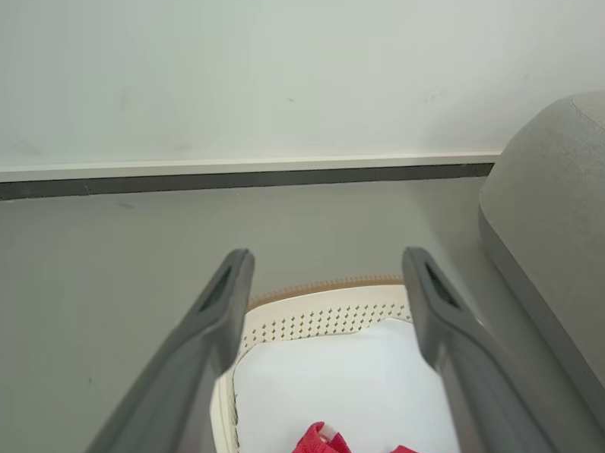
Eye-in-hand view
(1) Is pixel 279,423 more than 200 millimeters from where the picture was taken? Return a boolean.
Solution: true
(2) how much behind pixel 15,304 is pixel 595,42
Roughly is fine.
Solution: It's 129 millimeters farther away.
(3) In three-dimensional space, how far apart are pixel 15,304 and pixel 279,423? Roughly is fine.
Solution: About 441 millimeters apart.
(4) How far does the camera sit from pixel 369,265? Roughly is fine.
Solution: It's roughly 676 millimeters from the lens.
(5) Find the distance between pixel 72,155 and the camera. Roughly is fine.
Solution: Close to 671 millimeters.
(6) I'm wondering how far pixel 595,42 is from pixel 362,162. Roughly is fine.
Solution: Approximately 519 millimeters.
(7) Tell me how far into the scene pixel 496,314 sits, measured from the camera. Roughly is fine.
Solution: About 622 millimeters.
